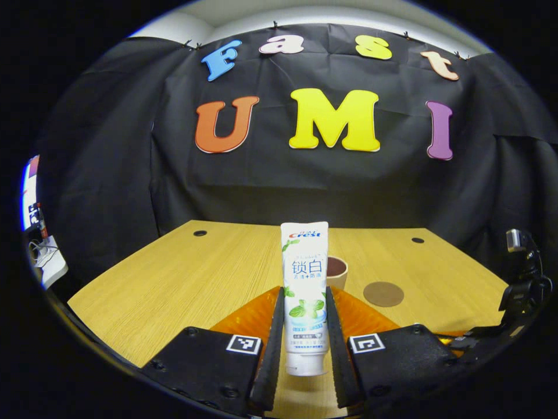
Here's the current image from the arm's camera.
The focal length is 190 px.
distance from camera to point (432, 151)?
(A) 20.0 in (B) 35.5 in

(A) 20.0 in

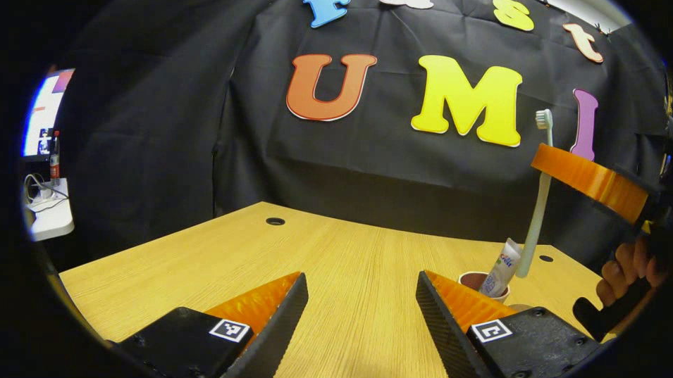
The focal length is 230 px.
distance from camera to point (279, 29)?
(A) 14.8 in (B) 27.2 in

(B) 27.2 in

